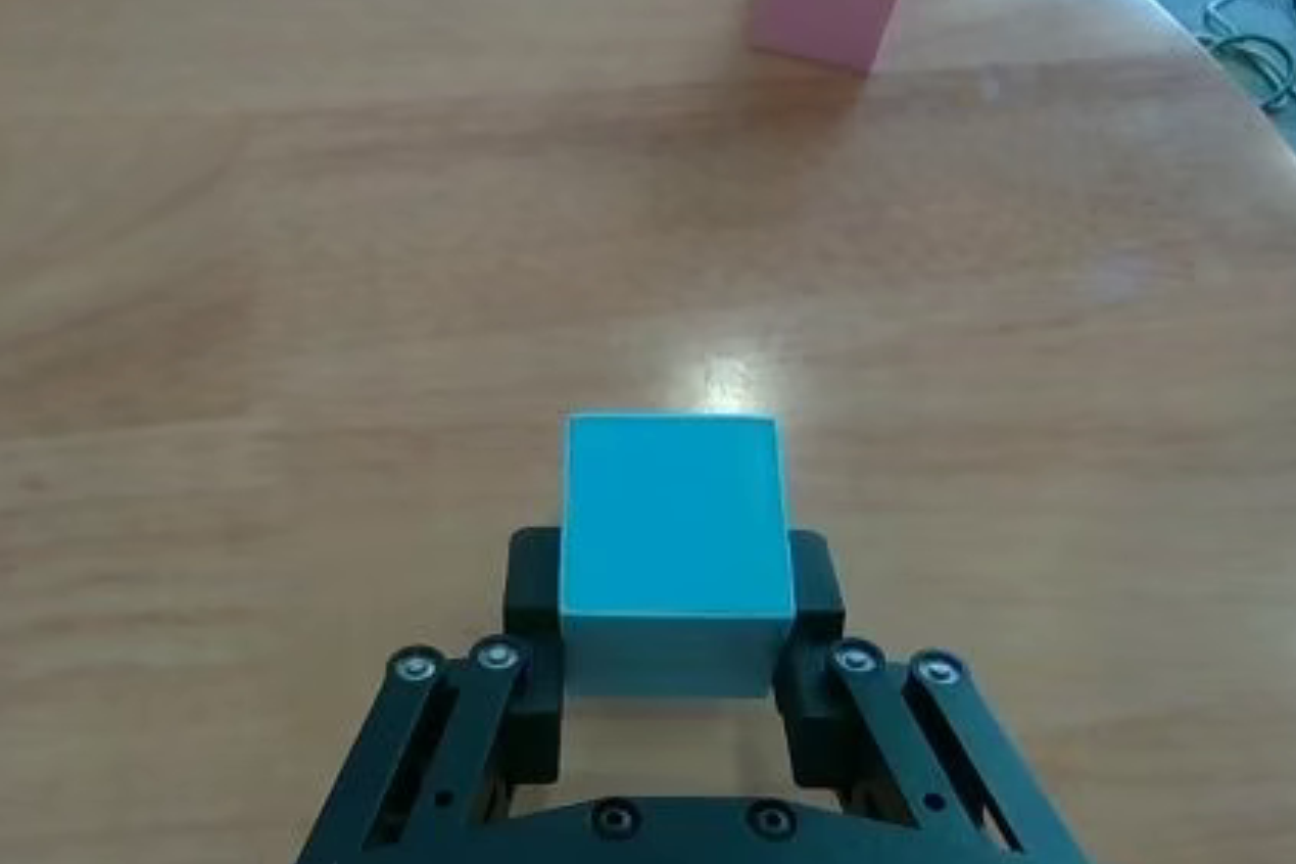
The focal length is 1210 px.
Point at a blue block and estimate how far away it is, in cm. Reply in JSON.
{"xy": [678, 605], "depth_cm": 15.2}
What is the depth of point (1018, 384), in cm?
23.4
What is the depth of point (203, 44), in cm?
27.1
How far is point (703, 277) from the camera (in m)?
0.243
